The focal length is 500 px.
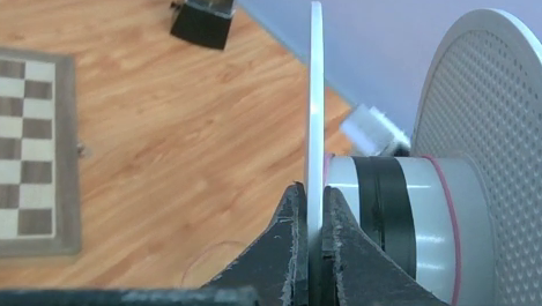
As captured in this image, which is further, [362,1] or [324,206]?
[362,1]

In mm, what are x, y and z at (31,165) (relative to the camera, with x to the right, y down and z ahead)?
(-255, 13, 563)

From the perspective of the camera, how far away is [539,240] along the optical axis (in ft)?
0.422

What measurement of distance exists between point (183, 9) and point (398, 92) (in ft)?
1.350

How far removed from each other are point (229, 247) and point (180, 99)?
24.4 centimetres

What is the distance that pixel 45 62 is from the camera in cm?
66.0

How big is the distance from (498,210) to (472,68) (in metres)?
0.054

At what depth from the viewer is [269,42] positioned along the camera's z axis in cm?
93.0

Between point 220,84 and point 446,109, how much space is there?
2.062 ft

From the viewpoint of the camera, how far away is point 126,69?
2.437 ft

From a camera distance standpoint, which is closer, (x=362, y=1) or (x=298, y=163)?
(x=298, y=163)

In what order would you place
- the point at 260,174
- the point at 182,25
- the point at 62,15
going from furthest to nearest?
the point at 182,25, the point at 62,15, the point at 260,174

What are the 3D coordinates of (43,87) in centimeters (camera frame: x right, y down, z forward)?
(-27.6, -8.1, 63.6)

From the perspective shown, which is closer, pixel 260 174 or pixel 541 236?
pixel 541 236

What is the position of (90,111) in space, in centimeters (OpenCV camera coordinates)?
(-23.2, -5.5, 67.1)

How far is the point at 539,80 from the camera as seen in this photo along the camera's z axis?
0.132m

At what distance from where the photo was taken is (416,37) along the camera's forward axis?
0.852 metres

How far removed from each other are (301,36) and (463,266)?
2.908 feet

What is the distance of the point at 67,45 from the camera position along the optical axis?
28.70 inches

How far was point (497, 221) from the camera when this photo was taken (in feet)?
0.506

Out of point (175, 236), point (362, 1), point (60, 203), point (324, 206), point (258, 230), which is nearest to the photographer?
point (324, 206)

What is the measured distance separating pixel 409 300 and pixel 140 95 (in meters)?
0.689

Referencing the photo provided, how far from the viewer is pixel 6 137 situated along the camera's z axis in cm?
57.2
